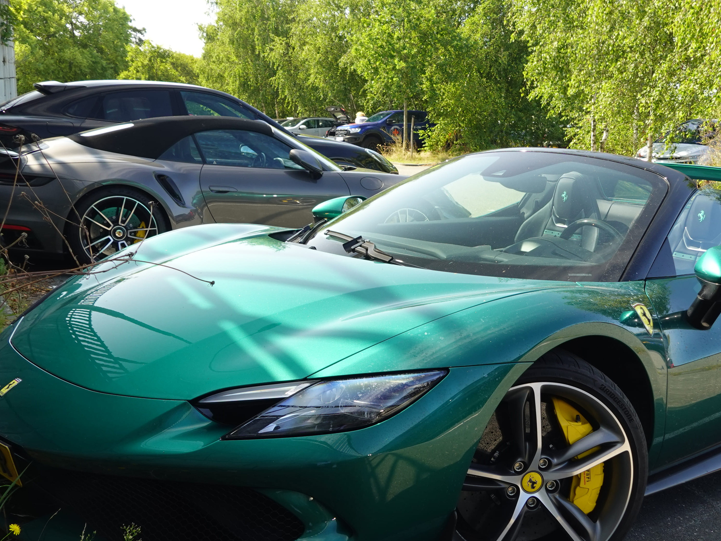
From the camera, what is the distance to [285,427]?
206cm

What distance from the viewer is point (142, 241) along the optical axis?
3.52 meters

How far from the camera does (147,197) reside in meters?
6.70

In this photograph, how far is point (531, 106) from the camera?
38.3 meters

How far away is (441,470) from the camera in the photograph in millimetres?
2174

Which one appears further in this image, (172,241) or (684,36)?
(684,36)

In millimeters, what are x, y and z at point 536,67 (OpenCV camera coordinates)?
(5201, -5955, 26018)

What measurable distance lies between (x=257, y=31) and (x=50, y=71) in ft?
99.6

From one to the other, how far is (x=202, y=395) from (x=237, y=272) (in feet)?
2.61

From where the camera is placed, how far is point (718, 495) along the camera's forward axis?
3.29 m

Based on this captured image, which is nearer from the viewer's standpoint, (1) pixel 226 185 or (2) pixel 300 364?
(2) pixel 300 364

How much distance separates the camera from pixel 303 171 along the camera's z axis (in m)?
7.28

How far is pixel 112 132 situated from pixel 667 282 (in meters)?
4.94

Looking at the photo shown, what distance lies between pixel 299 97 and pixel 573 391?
45.9 meters

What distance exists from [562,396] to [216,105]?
7010 mm

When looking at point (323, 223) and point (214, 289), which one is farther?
point (323, 223)

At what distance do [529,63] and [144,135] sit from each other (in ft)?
69.4

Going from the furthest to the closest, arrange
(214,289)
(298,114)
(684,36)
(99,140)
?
(298,114) > (684,36) > (99,140) > (214,289)

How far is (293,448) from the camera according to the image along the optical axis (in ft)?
6.68

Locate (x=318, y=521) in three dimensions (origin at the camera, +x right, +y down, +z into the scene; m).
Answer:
(-0.10, 0.59, 2.07)

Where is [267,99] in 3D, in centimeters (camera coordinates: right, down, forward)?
(-492, -921, 4951)

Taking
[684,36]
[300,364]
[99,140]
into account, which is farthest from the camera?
[684,36]

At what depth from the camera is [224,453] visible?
2053mm
